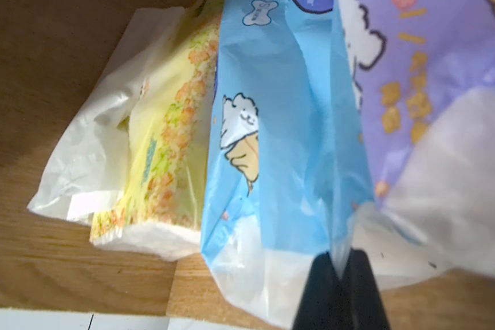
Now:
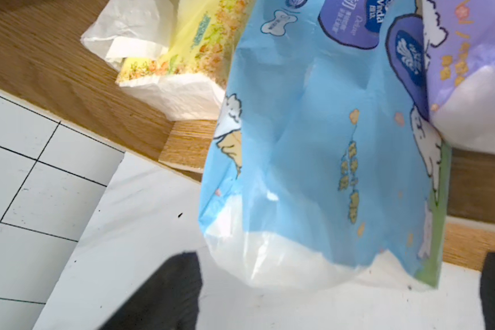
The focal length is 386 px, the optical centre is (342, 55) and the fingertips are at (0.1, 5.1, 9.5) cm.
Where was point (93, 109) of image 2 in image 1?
[68, 283]
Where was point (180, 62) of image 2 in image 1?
[133, 207]
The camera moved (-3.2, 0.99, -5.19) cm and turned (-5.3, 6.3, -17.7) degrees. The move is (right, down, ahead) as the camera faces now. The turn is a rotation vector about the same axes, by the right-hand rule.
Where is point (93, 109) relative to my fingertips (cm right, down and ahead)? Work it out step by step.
In image 1: (68, 283)
Lens distortion: small
Corrected for the turn = (68, 283) rotated by (5.3, -6.3, 17.7) degrees = (-44, 153)
Shift in x = -44 - 93 = -137 px
Pixels from centre = -44 - 342 = -386 px
Depth = (focal length · move right - pixels from centre · move ahead) / shift = (386 · (-3.2) - (-386) · (-5.19)) / (-137) = (-1235.2 - 2003.34) / (-137) = -3238.54 / (-137) = 23.6 cm
Right of the camera ≈ -15.3 cm
Down from the camera ≈ 3.1 cm
Offset = (right, down, depth) - fingertips = (-15.3, 3.1, 23.6) - (0.1, 5.1, 9.5) = (-15.4, -2.0, 14.1) cm
Between the fingers? no
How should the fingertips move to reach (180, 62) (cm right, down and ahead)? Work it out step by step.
In image 1: (133, 207)
Lens distortion: small
Corrected for the turn = (133, 207) rotated by (5.3, -6.3, 17.7) degrees = (47, 97)
Shift in x = 47 - 180 = -133 px
Pixels from centre = 47 - 342 = -295 px
Depth = (focal length · move right - pixels from centre · move ahead) / shift = (386 · (-3.2) - (-295) · (-5.19)) / (-133) = (-1235.2 - 1531.05) / (-133) = -2766.25 / (-133) = 20.8 cm
Right of the camera = (x - centre x) · depth / focal length = (180 - 342) · 20.8 / 386 = -8.7 cm
Down from the camera = (y - centre y) · depth / focal length = (62 - 55) · 20.8 / 386 = 0.4 cm
Offset = (right, down, depth) - fingertips = (-8.7, 0.4, 20.8) - (0.1, 5.1, 9.5) = (-8.8, -4.7, 11.3) cm
Between the fingers? no
